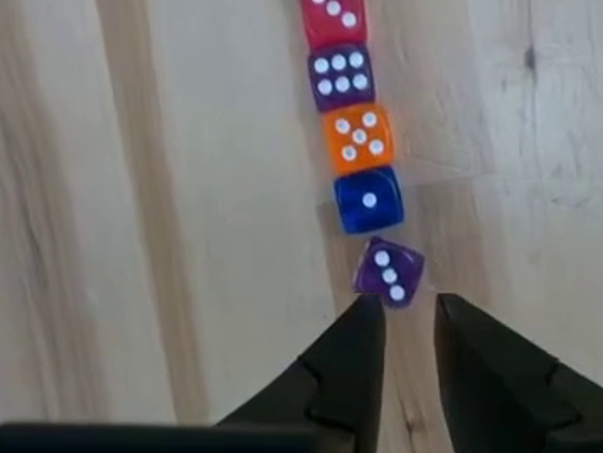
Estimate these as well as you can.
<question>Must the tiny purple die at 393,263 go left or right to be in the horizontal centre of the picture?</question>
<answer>left</answer>
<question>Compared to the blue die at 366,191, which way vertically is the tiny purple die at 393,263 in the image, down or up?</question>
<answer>down</answer>
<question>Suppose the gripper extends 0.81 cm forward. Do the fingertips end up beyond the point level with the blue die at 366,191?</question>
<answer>Nope.</answer>
